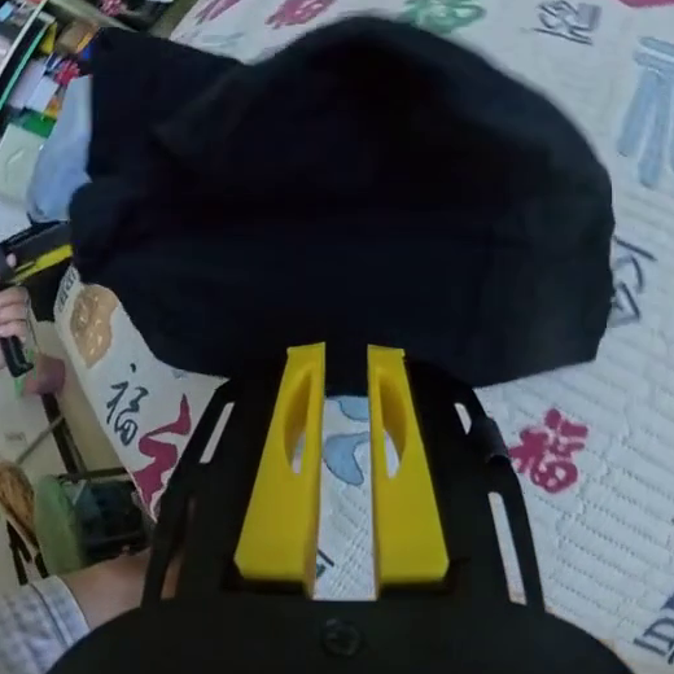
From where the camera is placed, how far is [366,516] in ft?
0.84

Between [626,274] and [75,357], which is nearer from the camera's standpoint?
[626,274]

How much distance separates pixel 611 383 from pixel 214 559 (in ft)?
0.77

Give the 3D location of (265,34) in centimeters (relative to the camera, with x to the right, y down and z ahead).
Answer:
(-11.4, -46.9, 45.0)

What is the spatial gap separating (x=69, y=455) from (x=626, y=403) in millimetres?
2284

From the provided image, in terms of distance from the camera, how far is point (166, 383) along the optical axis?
41.2 centimetres

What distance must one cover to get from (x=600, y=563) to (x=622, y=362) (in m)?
0.13

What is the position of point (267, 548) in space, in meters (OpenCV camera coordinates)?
(-0.013, 0.039, 0.060)

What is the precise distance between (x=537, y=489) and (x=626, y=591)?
0.10m

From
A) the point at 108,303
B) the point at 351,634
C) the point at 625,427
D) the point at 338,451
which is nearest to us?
the point at 351,634

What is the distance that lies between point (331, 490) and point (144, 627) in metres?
0.24

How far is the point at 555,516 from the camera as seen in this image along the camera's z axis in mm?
191

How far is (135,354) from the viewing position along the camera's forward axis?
0.46 m

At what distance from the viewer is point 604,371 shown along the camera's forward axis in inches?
7.50

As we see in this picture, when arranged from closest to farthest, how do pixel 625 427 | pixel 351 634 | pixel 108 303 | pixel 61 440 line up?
pixel 351 634, pixel 625 427, pixel 108 303, pixel 61 440

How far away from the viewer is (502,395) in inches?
8.73

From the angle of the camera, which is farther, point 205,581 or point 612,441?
point 612,441

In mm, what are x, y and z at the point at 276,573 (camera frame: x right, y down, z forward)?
(-11, 42, 56)

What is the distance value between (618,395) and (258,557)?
0.745 ft

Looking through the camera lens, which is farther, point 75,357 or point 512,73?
point 75,357

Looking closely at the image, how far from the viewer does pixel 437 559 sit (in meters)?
0.06

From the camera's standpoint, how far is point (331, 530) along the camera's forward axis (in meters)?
0.27

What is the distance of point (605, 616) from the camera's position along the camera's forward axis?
0.513 feet
